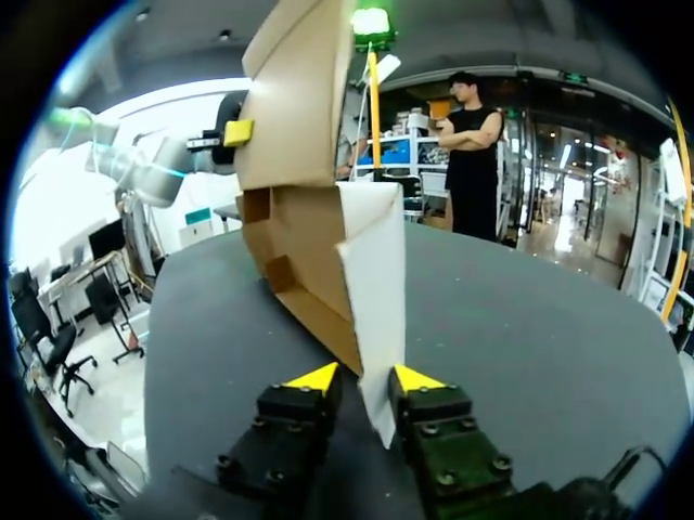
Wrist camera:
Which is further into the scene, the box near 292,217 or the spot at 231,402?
the box near 292,217

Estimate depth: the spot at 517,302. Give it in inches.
10.0 inches

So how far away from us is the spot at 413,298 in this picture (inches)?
11.0 inches

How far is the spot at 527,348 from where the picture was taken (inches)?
7.0 inches

